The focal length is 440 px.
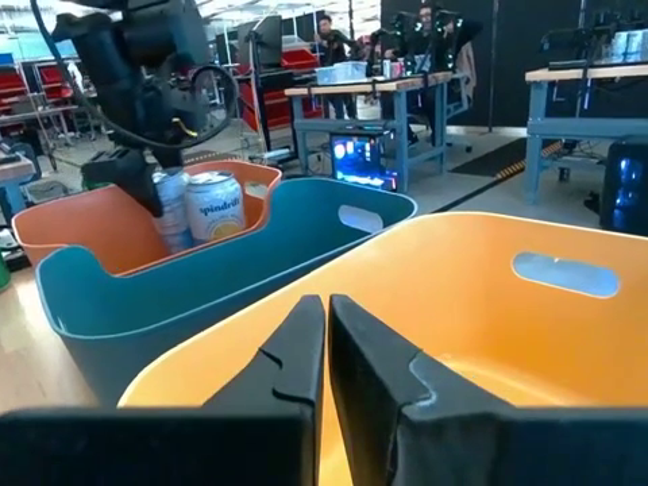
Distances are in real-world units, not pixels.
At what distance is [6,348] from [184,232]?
0.220 metres

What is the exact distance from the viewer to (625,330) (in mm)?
257

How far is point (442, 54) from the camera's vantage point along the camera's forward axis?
3855 millimetres

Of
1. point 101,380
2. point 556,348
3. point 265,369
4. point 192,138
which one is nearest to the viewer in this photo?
point 265,369

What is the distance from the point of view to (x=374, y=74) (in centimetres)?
354.0

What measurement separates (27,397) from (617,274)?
1.435ft

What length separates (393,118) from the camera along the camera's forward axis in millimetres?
3549

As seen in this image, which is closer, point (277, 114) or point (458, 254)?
point (458, 254)

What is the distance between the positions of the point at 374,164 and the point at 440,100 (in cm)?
92.5

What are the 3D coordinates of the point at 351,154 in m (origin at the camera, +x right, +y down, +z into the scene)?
(0.211, -0.706, 3.549)

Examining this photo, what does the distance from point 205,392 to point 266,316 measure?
47 mm

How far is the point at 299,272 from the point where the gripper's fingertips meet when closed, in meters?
0.156

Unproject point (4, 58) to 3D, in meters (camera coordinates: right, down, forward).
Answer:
(-3.423, -1.978, 4.412)

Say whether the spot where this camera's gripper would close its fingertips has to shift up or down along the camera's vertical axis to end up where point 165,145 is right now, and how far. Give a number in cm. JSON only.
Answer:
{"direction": "up", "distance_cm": 12.6}

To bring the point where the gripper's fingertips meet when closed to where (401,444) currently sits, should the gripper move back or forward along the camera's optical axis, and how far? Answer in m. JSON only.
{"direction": "back", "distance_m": 0.047}

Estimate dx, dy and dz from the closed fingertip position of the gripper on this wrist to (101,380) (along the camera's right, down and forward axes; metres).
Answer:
(-0.122, 0.056, 0.120)

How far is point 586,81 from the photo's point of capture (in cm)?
291.2

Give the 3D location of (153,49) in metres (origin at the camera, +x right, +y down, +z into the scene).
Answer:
(-0.166, -0.187, 0.412)

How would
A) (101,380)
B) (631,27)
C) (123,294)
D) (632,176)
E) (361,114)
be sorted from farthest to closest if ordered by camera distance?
(361,114) → (631,27) → (632,176) → (123,294) → (101,380)

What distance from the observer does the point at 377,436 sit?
7.4cm

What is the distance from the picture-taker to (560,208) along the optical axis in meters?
2.995

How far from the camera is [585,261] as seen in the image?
262mm

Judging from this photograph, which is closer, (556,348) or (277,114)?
(556,348)

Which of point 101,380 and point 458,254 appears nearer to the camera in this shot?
point 101,380

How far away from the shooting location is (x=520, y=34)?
4363 mm

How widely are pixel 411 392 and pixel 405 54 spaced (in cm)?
408.4

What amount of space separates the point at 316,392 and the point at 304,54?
488.9 centimetres
